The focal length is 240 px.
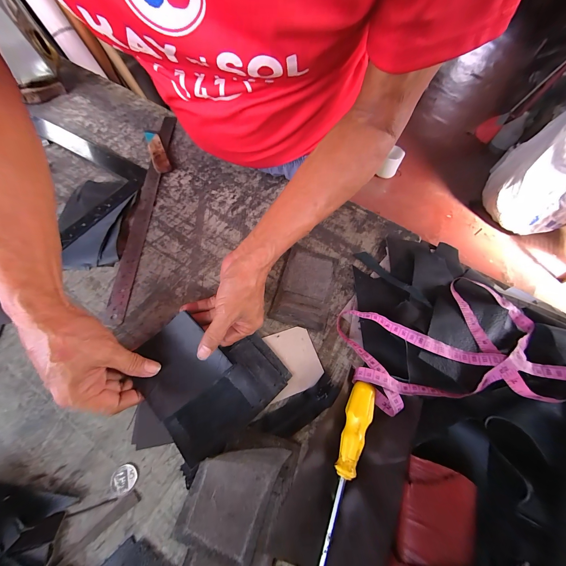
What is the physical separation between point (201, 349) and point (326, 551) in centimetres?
23.2

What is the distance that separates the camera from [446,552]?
0.208 m

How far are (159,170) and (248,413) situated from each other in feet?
1.468

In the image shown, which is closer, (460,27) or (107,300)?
(460,27)

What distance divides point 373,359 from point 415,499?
13.1 centimetres

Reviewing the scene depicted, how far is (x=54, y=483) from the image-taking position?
24.5 centimetres

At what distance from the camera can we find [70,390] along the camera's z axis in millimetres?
221

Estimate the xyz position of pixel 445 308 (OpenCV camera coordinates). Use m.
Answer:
(0.216, 0.034, 0.323)

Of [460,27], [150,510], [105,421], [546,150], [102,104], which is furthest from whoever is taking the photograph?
[546,150]

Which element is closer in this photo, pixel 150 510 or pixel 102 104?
pixel 150 510

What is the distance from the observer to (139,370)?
0.876 feet

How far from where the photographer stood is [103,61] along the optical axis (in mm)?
1362

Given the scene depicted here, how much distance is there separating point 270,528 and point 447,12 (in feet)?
1.492

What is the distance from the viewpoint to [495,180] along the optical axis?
172.1cm

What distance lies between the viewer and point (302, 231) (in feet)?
0.933

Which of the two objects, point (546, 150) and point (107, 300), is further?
point (546, 150)

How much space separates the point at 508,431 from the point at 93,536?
420 millimetres

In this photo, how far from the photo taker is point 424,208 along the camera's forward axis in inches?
69.96

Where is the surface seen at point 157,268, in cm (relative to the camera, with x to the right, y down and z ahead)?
(-18.9, -2.3, 36.8)

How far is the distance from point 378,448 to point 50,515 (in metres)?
0.331

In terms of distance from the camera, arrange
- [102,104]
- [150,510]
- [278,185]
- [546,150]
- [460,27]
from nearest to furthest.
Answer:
[460,27], [150,510], [278,185], [102,104], [546,150]

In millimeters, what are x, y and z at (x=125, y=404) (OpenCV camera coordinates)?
(-165, 127, 255)

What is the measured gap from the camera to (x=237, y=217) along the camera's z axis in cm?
42.4
